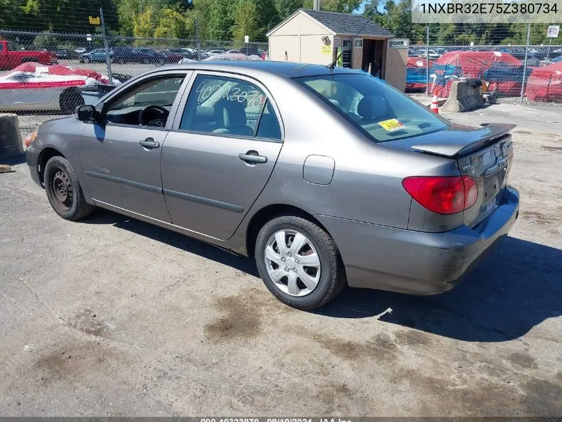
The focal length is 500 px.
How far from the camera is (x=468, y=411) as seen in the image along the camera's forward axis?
2.61 metres

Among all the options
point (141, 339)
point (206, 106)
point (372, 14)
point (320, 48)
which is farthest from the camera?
point (372, 14)

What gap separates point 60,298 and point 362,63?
17.9m

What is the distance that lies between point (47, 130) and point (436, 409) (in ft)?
14.9

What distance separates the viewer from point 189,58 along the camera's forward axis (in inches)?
942

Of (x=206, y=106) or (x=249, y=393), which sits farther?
(x=206, y=106)

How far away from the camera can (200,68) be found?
4000mm

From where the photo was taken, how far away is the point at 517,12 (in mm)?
30405

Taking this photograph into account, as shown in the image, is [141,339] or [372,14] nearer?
[141,339]

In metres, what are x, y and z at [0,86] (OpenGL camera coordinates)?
(-6.35, 2.82, -11.18)

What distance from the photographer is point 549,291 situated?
3.83 metres

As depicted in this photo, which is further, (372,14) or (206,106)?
(372,14)

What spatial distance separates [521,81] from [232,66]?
1700cm

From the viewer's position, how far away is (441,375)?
114 inches

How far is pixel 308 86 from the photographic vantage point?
3.53m

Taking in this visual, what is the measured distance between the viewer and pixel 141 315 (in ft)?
11.6

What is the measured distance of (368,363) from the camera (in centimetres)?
301

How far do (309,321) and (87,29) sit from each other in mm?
36921

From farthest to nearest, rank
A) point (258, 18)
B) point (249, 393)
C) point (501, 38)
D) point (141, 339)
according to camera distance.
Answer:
1. point (258, 18)
2. point (501, 38)
3. point (141, 339)
4. point (249, 393)

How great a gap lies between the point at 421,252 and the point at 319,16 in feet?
54.3

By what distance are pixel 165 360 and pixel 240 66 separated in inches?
87.6

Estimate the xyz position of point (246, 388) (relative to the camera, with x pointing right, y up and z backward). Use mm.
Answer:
(-196, -995, -2791)

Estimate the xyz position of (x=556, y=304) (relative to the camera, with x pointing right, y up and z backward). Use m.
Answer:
(2.02, -0.69, -3.65)
